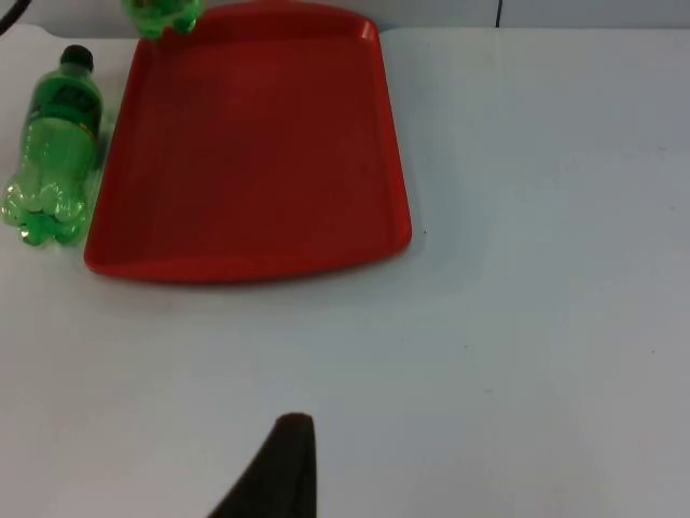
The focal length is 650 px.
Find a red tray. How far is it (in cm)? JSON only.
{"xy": [252, 167], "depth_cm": 58.3}
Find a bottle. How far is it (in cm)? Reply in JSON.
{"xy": [44, 204], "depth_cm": 50.7}
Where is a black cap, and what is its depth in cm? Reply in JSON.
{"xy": [78, 54], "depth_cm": 64.5}
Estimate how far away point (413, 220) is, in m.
0.537
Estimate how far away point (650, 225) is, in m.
0.523
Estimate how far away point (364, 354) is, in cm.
45.5
